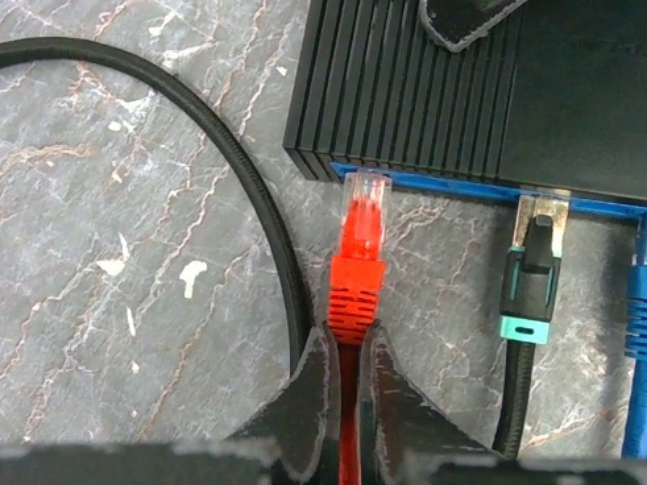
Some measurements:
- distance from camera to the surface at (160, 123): 175 millimetres
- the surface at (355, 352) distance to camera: 123 millimetres
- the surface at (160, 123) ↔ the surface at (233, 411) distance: 87 millimetres
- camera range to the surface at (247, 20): 174 millimetres
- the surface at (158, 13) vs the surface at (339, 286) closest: the surface at (339, 286)
